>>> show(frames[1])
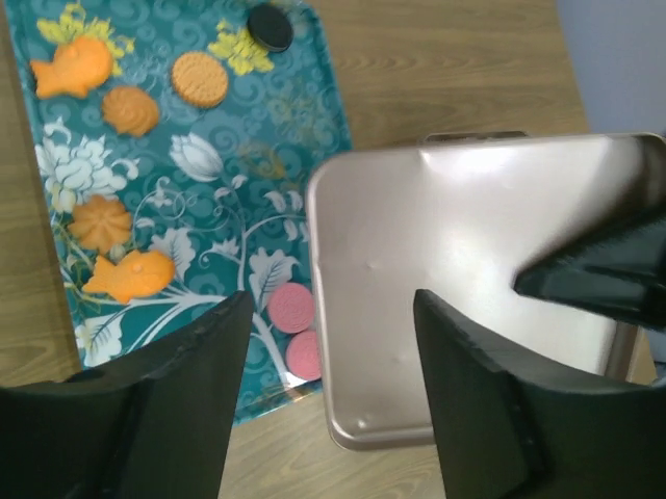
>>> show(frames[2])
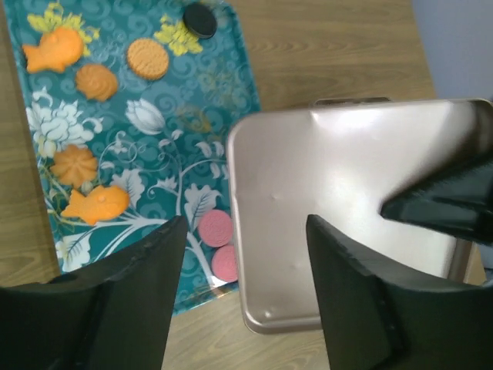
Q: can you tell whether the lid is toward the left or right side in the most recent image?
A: Right
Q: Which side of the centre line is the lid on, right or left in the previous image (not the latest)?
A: Right
